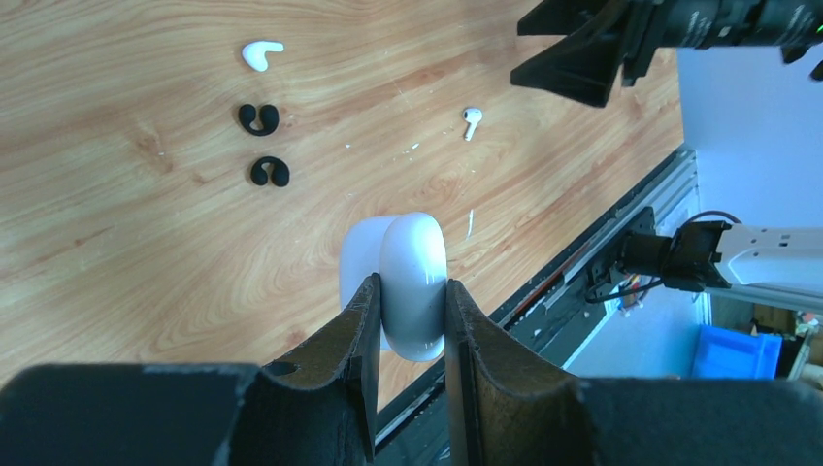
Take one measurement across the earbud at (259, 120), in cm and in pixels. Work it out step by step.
Actual size ~ 2.6 cm
Edges: (238, 119), (278, 121)
Size in pixels = sqrt((278 - 238)**2 + (121 - 119)**2) = 40 px
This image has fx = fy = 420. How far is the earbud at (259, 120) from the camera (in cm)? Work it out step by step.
Depth = focal length * actual size / size in pixels = 420 * 2.6 / 40 = 27.3 cm
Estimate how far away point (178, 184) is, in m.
0.274
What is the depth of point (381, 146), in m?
0.367
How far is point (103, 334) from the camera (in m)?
0.258
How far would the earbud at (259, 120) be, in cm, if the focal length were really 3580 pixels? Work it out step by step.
Depth = focal length * actual size / size in pixels = 3580 * 2.6 / 40 = 232.7 cm
